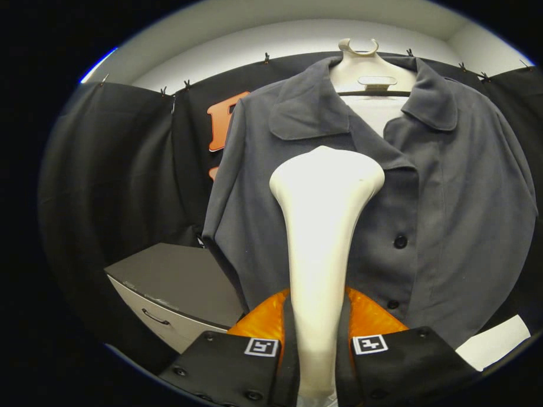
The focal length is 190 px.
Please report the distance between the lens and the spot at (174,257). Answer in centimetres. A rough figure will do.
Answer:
53 centimetres.
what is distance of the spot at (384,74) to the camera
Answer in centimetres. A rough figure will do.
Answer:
16 centimetres.
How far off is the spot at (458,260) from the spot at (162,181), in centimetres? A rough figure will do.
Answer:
127 centimetres.
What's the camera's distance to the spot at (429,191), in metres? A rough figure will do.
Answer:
0.15 metres.
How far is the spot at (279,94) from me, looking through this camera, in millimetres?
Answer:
212 millimetres.
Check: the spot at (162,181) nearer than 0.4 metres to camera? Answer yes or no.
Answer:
No.
